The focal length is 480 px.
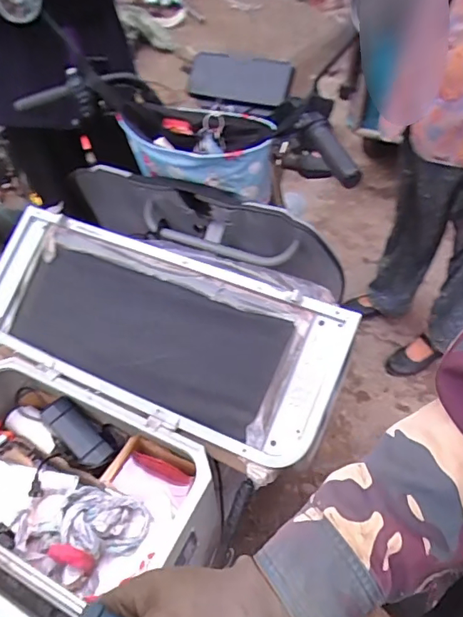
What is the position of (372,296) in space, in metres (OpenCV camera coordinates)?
(0.500, -0.041, 1.704)

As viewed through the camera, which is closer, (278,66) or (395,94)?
(278,66)

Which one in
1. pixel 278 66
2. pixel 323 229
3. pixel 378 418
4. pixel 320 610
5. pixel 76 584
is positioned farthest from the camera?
pixel 323 229

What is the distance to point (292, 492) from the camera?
4.318 feet

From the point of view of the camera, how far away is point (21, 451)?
965mm

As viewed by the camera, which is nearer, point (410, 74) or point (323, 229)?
point (410, 74)

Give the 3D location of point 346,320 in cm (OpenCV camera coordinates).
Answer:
(19.7, 2.1, 82.5)

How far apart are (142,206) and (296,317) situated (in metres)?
0.526

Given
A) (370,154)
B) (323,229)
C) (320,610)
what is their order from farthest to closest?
(370,154) → (323,229) → (320,610)

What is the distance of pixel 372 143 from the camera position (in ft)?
7.086

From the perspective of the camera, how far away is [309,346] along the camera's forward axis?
83.3cm

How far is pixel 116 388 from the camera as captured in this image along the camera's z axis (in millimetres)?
893

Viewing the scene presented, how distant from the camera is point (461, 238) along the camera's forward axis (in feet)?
4.035

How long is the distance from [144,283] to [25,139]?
0.694m

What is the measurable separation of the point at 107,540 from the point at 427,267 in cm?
112.1

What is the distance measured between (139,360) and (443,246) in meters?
0.875

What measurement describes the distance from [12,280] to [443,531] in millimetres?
976

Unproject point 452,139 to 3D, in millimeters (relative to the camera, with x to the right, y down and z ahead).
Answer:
(434, -332, 948)

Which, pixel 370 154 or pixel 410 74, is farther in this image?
pixel 370 154

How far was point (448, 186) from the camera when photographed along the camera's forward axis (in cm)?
106.7

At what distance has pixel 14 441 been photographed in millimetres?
986

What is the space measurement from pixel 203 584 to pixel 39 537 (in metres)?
0.624

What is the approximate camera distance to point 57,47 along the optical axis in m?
0.855
